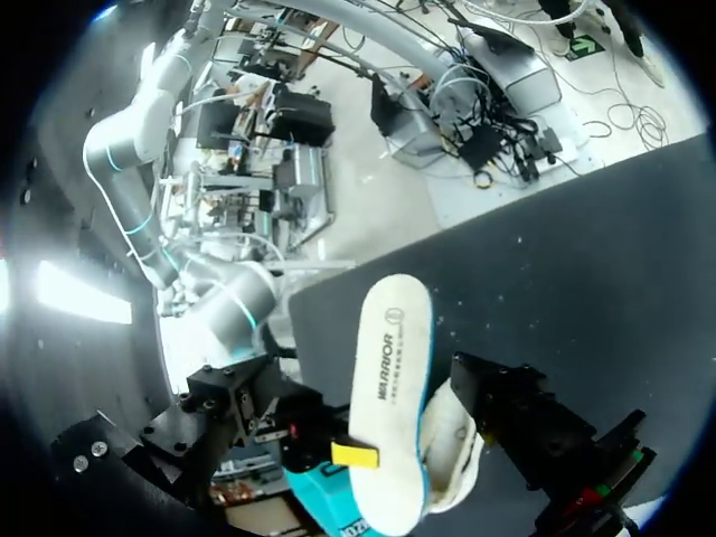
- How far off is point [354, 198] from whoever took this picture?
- 164.3 cm
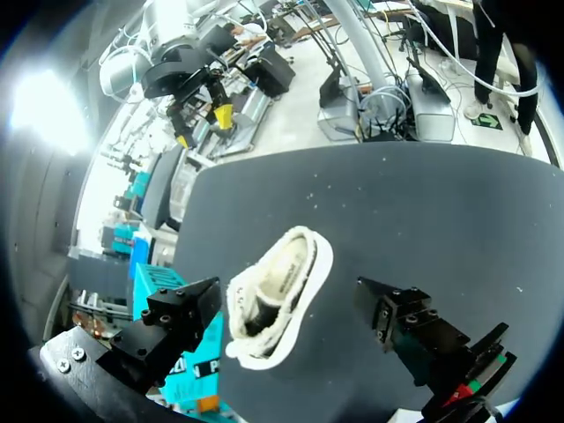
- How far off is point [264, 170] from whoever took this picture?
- 42.2 cm
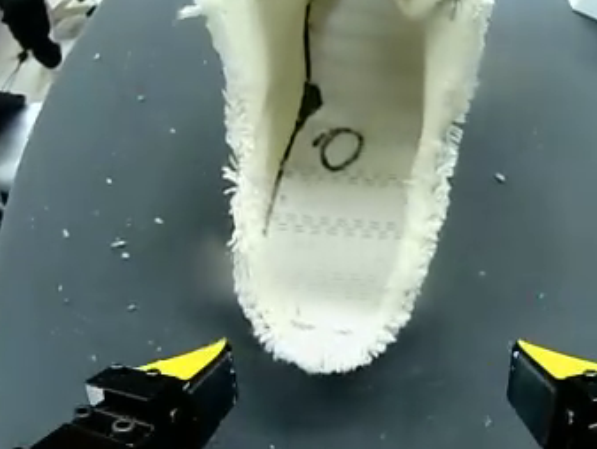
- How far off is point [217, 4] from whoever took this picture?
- 10.2 cm
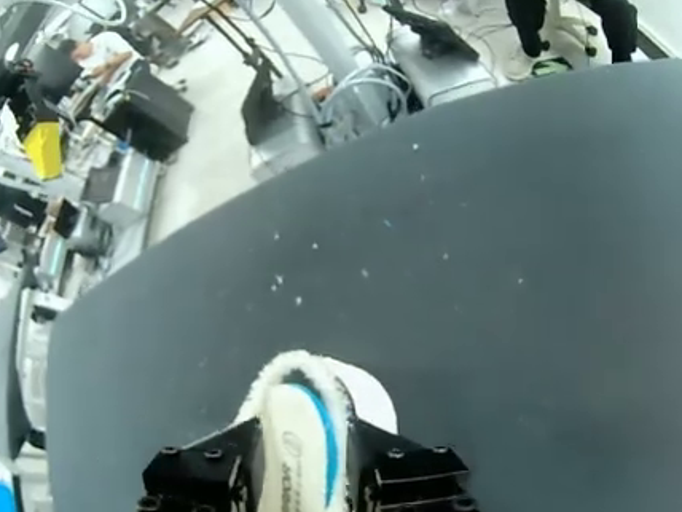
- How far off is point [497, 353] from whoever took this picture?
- 16.2 cm
